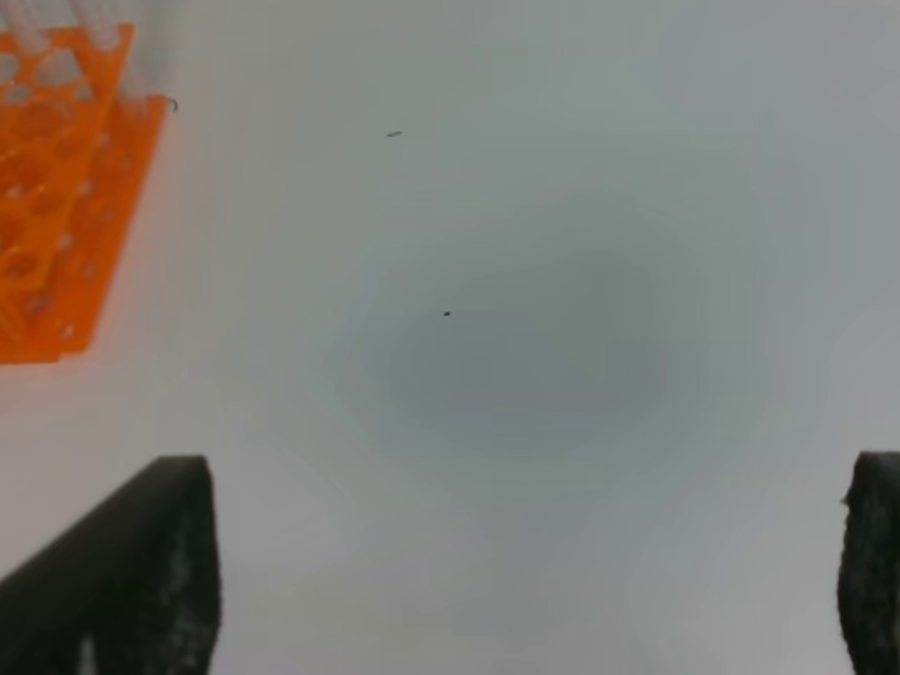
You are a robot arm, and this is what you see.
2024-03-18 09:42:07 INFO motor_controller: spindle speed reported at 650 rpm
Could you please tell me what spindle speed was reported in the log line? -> 650 rpm
How far is the fingertip position from the rack near (20, 221)? In centimeters, please. -> 39.6 cm
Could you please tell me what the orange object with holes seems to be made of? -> It seems to be made of plastic.
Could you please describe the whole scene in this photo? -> The photo shows a mostly bare, pale grey surface with a couple of tiny dark specks on it. At the upper left is a bright orange rack-like object with round holes and what look like clear tubes at its top. Dark, blurry shapes that are probably the gripper's fingers show at the lower left and lower right edges.
